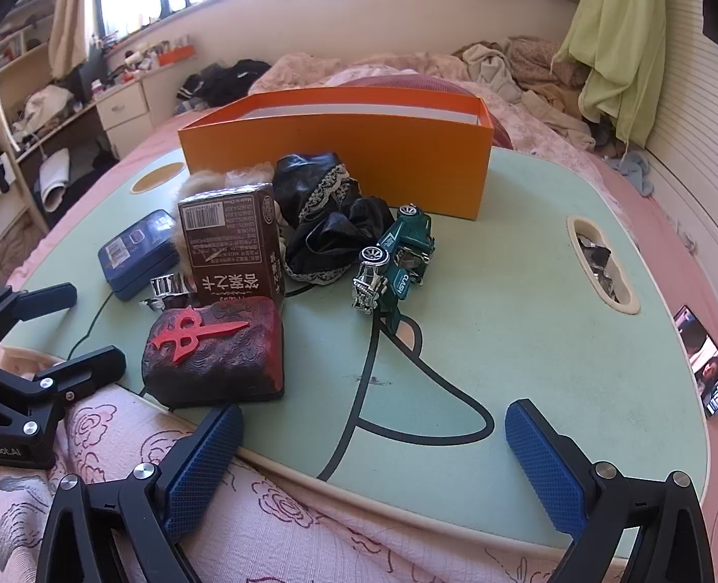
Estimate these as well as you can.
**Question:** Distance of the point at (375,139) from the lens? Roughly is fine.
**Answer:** ~197 mm

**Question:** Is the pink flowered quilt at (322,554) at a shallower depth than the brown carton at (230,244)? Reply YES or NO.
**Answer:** YES

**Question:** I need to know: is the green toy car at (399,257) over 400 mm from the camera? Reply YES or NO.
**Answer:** NO

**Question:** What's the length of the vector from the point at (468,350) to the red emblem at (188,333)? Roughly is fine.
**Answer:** ~130 mm

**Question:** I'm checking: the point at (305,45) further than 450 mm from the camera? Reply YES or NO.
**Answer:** YES

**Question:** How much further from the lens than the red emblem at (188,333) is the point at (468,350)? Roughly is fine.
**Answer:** ~26 mm

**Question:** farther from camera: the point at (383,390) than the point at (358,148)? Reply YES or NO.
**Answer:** NO

